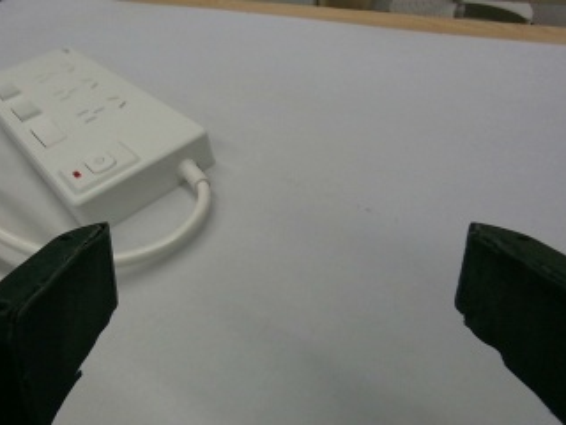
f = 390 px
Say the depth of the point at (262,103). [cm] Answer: Its depth is about 28.6 centimeters.
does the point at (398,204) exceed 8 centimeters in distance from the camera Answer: yes
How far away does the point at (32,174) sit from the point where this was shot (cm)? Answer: Its depth is about 24.0 centimeters.
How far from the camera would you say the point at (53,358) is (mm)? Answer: Somewhere near 64 millimeters.
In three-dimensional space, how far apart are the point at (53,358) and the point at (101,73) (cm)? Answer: About 27.5 centimeters, straight-line.
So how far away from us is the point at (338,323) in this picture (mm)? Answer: It's about 160 millimeters away.
